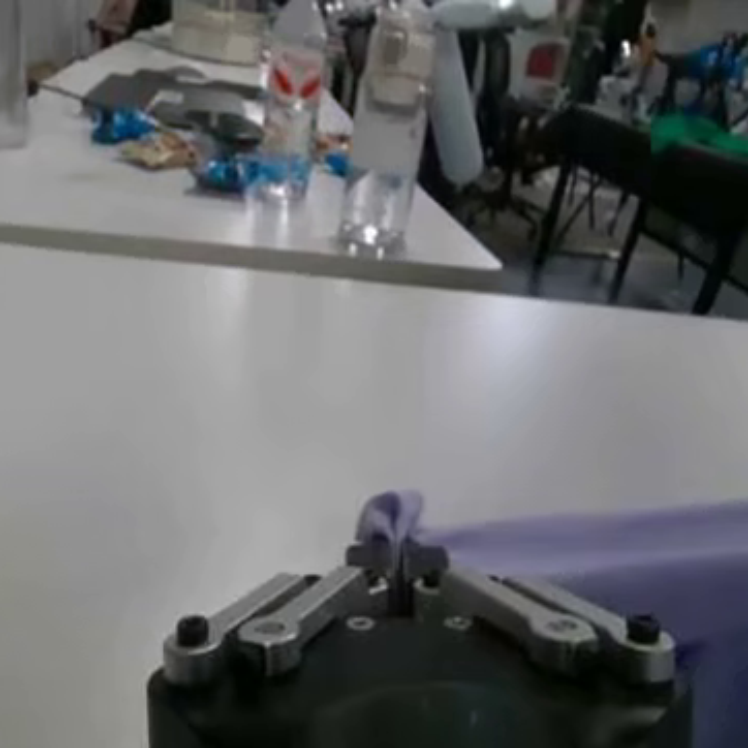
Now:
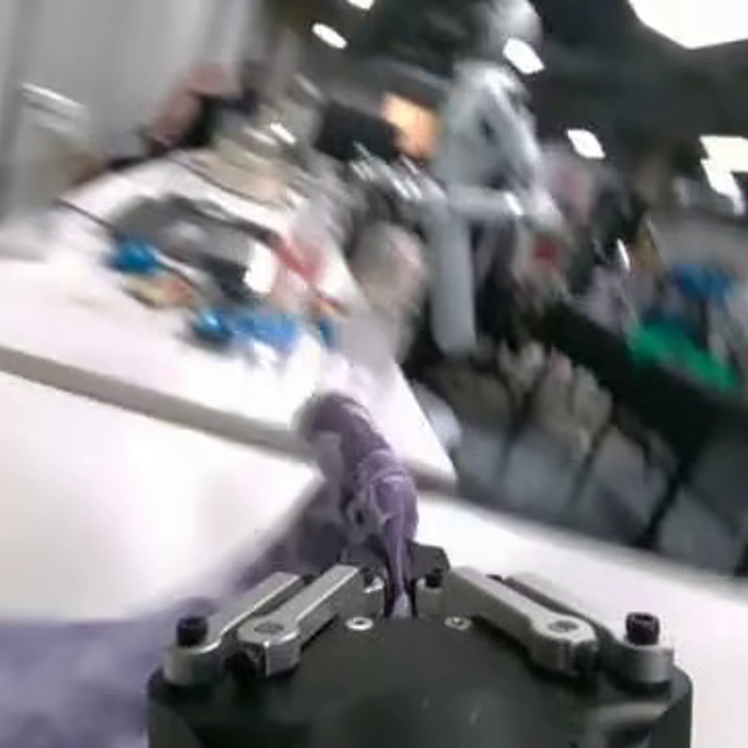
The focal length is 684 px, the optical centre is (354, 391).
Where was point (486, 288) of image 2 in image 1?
[486, 113]
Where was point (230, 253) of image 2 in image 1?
[219, 106]
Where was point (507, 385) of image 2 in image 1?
[523, 213]
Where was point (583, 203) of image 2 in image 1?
[575, 8]
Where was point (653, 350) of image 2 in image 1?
[674, 136]
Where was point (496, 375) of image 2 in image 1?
[511, 205]
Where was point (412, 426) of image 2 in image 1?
[448, 234]
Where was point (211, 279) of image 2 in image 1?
[206, 135]
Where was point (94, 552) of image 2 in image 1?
[161, 385]
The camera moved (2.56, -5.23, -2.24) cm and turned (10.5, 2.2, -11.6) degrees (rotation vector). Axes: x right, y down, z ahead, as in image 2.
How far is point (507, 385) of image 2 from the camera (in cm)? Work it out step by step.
Match in image 1: (523, 213)
Lens distortion: small
With the camera's turn undone = (523, 213) rotated by (-10.5, -2.2, 11.6) degrees = (510, 376)
Shift in y = 376 - 385 = -9 px, too small to triangulate
Estimated depth ~ 419.6 cm
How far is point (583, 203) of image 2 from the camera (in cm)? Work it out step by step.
Match in image 1: (575, 8)
Lens distortion: small
With the camera's turn undone = (575, 8) rotated by (-10.5, -2.2, 11.6) degrees = (586, 205)
Shift in x = 586 - 583 = 3 px, too small to triangulate
Estimated depth ~ 520.9 cm
